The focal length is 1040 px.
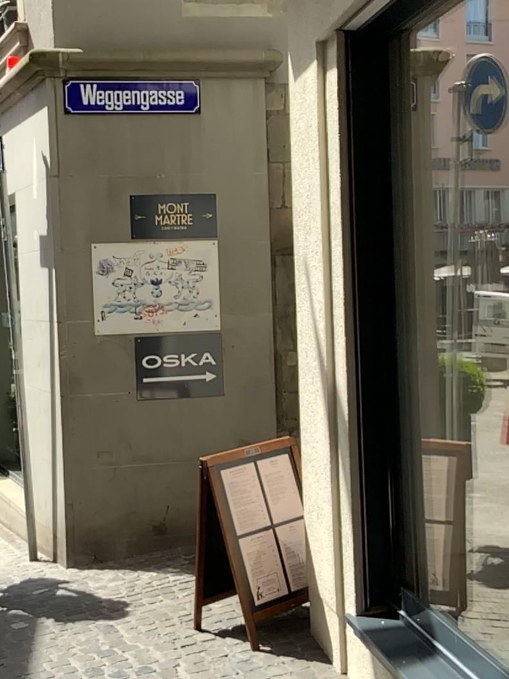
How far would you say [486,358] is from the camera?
400cm

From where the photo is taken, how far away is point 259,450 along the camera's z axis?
4866 millimetres

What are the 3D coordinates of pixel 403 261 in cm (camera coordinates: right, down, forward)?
(57, -30, 399)

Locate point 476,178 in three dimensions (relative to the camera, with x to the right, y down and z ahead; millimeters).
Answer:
(839, -606, 3954)

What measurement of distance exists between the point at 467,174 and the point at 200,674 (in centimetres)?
224

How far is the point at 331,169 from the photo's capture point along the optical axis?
402cm

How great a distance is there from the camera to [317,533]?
428cm

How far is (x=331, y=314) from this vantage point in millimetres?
4077

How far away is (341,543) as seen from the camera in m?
4.12

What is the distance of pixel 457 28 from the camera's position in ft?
12.9

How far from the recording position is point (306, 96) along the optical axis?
4.22m

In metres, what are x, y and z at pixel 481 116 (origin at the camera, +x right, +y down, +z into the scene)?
(0.85, -0.84, 3.93)

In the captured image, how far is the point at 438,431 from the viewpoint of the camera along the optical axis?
4002mm
